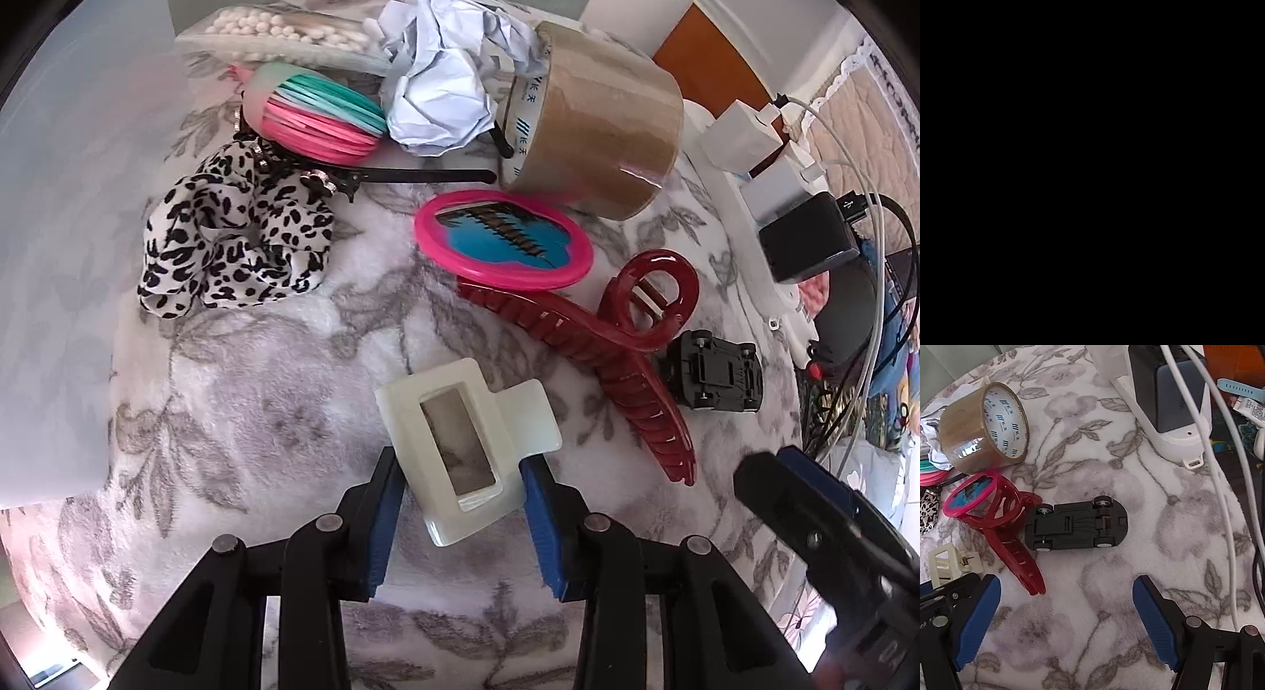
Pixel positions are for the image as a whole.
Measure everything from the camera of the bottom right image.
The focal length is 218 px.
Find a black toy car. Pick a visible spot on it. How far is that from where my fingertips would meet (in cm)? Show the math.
Where the fingertips would meet: at (1068, 576), depth: about 12.9 cm
Black toy car: at (1077, 525), depth: about 15.0 cm
Ahead = object depth - fingertip depth = 15.0 - 12.9 = 2.1 cm
Right of the fingertips: about 0.6 cm
Down from the fingertips: about -3.0 cm
Straight-line distance = sqrt(ahead^2 + right^2 + down^2) = sqrt(2.1^2 + 0.6^2 + (-3.0)^2) = 3.7 cm
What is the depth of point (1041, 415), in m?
0.23
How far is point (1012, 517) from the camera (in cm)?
16.5
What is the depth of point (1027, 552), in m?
0.18
